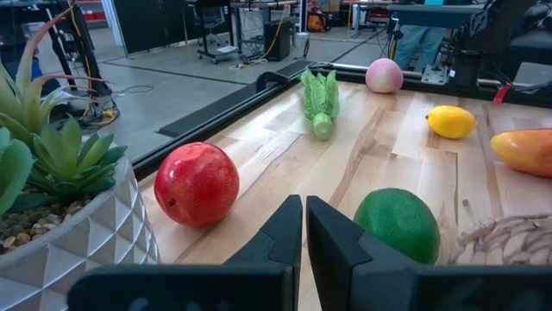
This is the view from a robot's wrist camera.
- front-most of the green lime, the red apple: The green lime.
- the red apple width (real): 0.079 m.
